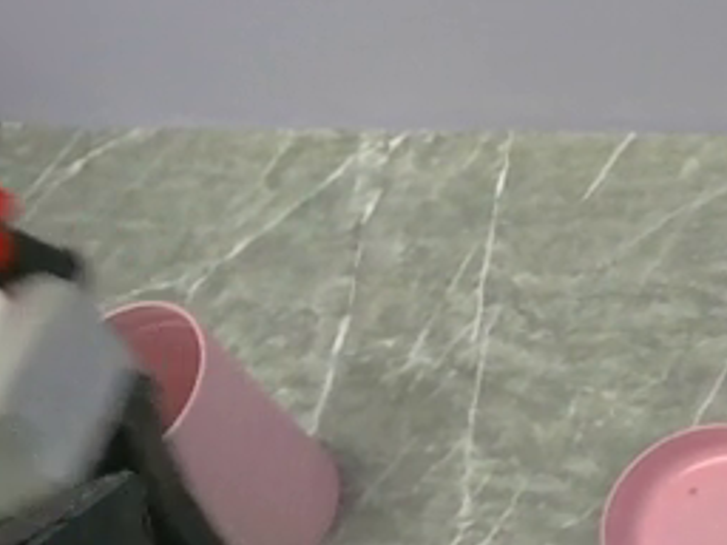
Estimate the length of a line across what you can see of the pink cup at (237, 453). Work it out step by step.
Actual size ≈ 18.0 cm
Edges: (111, 313), (319, 543)
Size in the image = sqrt((319 - 111)^2 + (543 - 313)^2) = 310 px
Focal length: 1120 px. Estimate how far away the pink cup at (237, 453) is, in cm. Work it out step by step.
Depth = focal length * actual size / size in the image = 1120 * 18.0 / 310 = 65.0 cm
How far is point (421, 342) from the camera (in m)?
0.737
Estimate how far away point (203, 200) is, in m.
0.881
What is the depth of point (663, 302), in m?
0.692
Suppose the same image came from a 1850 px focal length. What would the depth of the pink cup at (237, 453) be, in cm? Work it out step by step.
Depth = focal length * actual size / size in the image = 1850 * 18.0 / 310 = 107.4 cm
